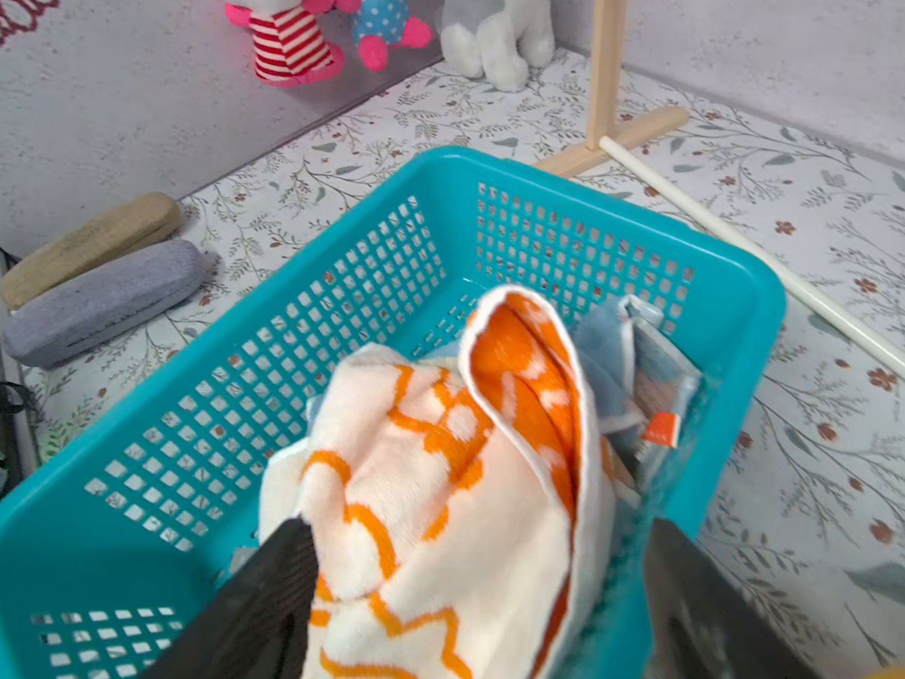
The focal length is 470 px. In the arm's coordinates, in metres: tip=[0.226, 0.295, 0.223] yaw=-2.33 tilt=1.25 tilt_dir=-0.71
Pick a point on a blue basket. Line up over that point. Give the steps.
Blue basket: pixel (96, 559)
Where the gripper would land: (525, 662)
Error right in the image ≈ -0.222 m
Error up in the image ≈ 0.044 m
Image right, in the arm's axes = (cos(yaw), sin(yaw)) = (cos(-2.33), sin(-2.33)) = (-0.688, -0.725)
Image up, in the arm's axes = (-sin(yaw), cos(yaw)) = (0.725, -0.688)
Move = error right * image right + error up * image up = -0.222 * (-0.688, -0.725) + 0.044 * (0.725, -0.688) = (0.185, 0.131) m
Target = tip + move = (0.226, 0.295) + (0.185, 0.131) = (0.411, 0.426) m
Distance to move = sqrt(0.185^2 + 0.131^2) = 0.227 m
Lined up before the move (within 0.02 m)? 0.227 >= 0.02, so no
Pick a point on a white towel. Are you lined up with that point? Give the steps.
White towel: pixel (443, 480)
Where the gripper would land: (525, 662)
Error right in the image ≈ -0.032 m
Error up in the image ≈ 0.060 m
Image right, in the arm's axes = (cos(yaw), sin(yaw)) = (cos(-2.33), sin(-2.33)) = (-0.688, -0.725)
Image up, in the arm's axes = (-sin(yaw), cos(yaw)) = (0.725, -0.688)
Move = error right * image right + error up * image up = -0.032 * (-0.688, -0.725) + 0.060 * (0.725, -0.688) = (0.066, -0.018) m
Target = tip + move = (0.226, 0.295) + (0.066, -0.018) = (0.292, 0.277) m
Distance to move = sqrt(0.066^2 + (-0.018)^2) = 0.068 m
Lined up (within 0.02 m)? 0.068 >= 0.02, so no
